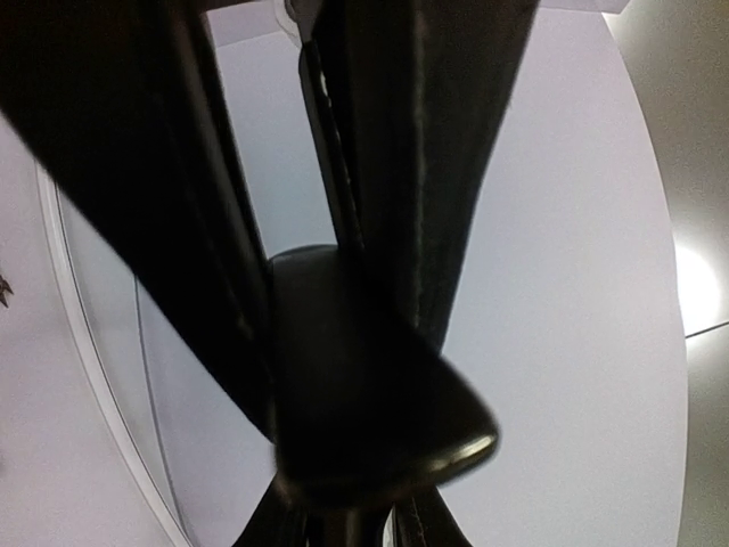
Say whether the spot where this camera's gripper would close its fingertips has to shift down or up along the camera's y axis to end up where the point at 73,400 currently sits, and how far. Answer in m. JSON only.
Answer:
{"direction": "down", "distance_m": 0.101}

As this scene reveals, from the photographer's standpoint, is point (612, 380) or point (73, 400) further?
point (612, 380)

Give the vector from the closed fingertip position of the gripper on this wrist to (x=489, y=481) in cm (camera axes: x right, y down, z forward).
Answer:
(20.6, 26.8, 43.2)

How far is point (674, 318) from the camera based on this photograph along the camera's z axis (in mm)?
528

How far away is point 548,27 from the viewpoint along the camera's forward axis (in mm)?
564

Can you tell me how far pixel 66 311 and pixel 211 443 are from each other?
0.305 meters

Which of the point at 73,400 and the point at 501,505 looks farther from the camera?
the point at 501,505

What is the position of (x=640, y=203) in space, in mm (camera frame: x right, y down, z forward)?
(486, -121, 542)

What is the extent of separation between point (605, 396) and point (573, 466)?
0.126 metres

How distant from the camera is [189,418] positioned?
0.560 meters

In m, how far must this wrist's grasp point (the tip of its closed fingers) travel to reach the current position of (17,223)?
0.453

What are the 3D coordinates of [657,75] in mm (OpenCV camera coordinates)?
(671, -442, 614)

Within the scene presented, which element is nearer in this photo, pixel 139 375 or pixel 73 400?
pixel 73 400

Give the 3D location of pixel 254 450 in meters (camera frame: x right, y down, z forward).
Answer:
(-0.157, 0.273, 0.551)

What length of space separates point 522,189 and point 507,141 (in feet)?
0.262

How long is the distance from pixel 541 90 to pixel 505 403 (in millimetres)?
510

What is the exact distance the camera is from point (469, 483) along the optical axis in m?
0.527

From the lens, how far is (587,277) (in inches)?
21.23

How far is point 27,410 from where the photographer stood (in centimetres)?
29.7

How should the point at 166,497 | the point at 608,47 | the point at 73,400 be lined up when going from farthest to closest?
the point at 608,47 → the point at 166,497 → the point at 73,400

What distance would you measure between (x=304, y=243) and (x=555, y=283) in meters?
0.381

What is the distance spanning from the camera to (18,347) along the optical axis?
0.303 m

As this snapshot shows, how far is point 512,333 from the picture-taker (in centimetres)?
54.0

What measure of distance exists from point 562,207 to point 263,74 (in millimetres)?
530

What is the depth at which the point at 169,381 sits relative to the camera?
56.6 centimetres

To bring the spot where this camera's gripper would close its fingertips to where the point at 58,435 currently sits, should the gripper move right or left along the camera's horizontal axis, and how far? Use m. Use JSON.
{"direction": "left", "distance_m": 0.340}

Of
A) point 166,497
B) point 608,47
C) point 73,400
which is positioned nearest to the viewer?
point 73,400
